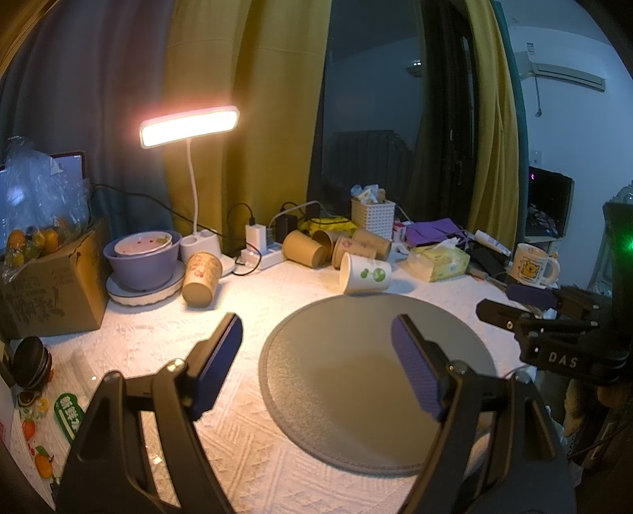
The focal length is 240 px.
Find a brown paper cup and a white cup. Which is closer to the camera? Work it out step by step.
Brown paper cup: pixel (300, 248), depth ≈ 51.6 cm
White cup: pixel (361, 273), depth ≈ 40.2 cm
Comparison: 40.2 < 51.6
Answer: white cup
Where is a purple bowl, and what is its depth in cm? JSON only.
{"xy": [146, 272], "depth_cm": 33.5}
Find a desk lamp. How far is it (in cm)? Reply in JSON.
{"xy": [185, 125], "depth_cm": 27.2}
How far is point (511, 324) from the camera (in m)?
0.126
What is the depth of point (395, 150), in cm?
92.9
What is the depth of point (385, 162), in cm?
90.4
